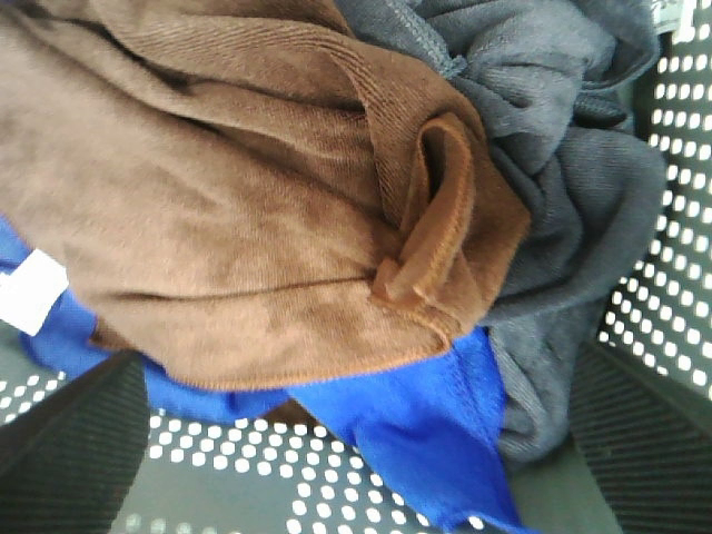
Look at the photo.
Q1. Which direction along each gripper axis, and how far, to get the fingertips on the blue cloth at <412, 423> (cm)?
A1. Approximately 2.8 cm right, 9.0 cm down and 9.9 cm forward.

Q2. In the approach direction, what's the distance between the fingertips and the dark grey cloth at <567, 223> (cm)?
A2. About 9.8 cm along the axis.

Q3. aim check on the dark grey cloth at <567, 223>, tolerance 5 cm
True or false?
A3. False.

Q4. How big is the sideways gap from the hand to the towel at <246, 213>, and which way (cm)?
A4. It's 4.1 cm left.

